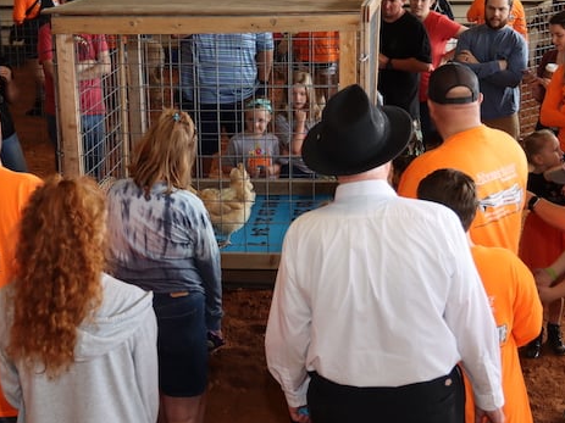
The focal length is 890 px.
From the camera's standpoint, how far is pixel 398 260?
7.46ft

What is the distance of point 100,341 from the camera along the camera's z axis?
7.36ft

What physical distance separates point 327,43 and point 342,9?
2614 millimetres

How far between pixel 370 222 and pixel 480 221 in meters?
0.99

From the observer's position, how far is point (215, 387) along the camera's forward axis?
4.58m

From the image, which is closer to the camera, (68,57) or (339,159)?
(339,159)

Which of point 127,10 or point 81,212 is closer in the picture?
point 81,212

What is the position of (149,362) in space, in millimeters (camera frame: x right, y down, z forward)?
(-353, 401, 2371)

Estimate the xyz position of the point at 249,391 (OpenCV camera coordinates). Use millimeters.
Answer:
(-167, 912, 4525)

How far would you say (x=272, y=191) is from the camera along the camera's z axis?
15.5 ft

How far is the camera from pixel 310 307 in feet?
7.86

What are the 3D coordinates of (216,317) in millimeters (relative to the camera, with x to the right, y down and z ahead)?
(-250, 401, 3380)

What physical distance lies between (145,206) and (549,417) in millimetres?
2282

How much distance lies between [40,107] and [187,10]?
812 centimetres

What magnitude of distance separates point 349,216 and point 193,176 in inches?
111

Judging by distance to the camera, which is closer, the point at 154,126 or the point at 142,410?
the point at 142,410

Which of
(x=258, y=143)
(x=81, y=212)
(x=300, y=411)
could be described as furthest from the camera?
(x=258, y=143)

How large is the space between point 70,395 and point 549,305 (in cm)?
317

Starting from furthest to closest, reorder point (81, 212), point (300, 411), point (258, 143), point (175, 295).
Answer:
point (258, 143) → point (175, 295) → point (300, 411) → point (81, 212)

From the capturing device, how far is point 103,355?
2259 mm

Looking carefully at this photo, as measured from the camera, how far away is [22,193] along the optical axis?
2721 mm

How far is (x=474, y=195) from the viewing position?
8.63ft

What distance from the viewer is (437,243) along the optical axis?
89.5 inches
